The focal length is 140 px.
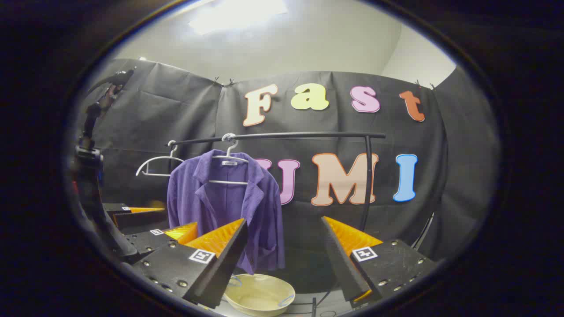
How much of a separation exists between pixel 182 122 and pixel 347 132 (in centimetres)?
92.4

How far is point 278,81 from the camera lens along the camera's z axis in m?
0.902

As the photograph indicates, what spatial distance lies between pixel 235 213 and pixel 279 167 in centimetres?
42.7

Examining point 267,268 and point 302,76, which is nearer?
point 267,268

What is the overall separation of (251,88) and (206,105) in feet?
1.273

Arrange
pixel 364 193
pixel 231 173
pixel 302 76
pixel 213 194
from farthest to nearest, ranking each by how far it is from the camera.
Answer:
pixel 302 76
pixel 364 193
pixel 231 173
pixel 213 194

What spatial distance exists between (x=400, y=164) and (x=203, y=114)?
4.311 feet

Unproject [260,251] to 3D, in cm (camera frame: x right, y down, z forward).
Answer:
(-9.7, 43.4, 48.3)

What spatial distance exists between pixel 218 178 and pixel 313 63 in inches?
44.71

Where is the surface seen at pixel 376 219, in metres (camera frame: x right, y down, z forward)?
(0.510, 0.358, 0.585)

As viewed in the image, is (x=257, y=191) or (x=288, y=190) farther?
(x=288, y=190)

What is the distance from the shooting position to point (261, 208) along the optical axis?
485 millimetres

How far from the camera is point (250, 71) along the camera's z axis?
1021 mm

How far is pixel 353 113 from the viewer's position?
713 mm

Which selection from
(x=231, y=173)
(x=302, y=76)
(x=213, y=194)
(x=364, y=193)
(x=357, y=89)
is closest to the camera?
(x=213, y=194)

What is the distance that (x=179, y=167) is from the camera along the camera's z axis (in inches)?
13.97

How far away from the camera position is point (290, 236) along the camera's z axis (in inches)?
28.03

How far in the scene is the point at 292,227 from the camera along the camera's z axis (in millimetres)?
719

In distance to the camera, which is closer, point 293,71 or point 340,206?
point 340,206

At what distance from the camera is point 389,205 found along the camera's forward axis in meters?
0.571

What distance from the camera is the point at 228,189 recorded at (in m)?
0.458

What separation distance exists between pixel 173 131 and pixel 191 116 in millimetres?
186

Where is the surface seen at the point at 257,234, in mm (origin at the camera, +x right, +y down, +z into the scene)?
(-94, 302, 454)
